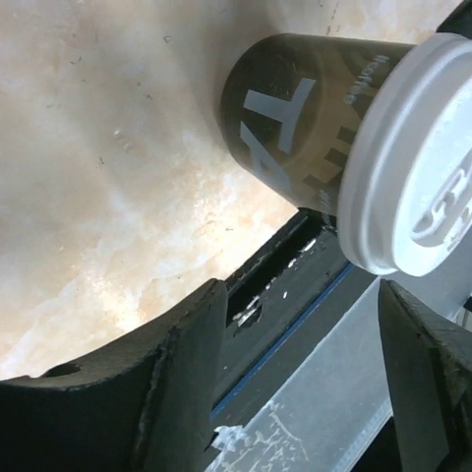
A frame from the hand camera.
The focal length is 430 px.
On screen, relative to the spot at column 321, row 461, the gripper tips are higher.
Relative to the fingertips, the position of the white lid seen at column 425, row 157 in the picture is higher.
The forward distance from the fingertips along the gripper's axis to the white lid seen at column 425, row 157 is 16mm.
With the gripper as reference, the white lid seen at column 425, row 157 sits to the right.
